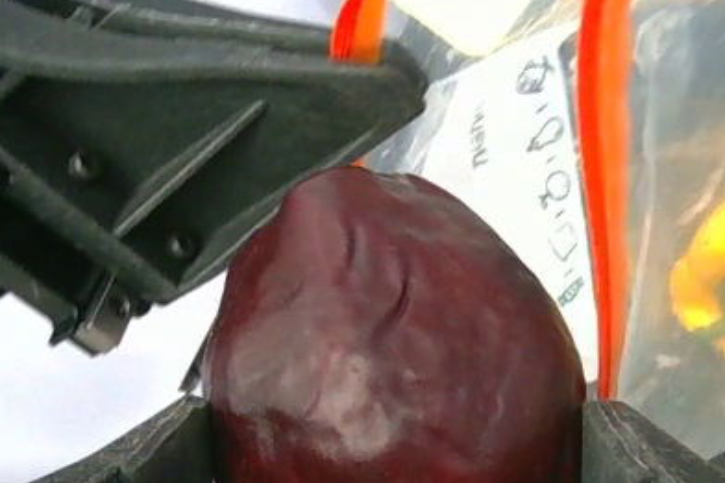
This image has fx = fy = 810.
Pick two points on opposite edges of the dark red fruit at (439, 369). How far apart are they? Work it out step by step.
Actual span: about 6.4 cm
Endpoints: (213, 410), (573, 345)
Span in pixels = sqrt((573 - 213)^2 + (410 - 345)^2) = 366 px
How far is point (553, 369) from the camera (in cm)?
13.9
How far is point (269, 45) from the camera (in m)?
0.183
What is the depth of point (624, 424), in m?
0.126
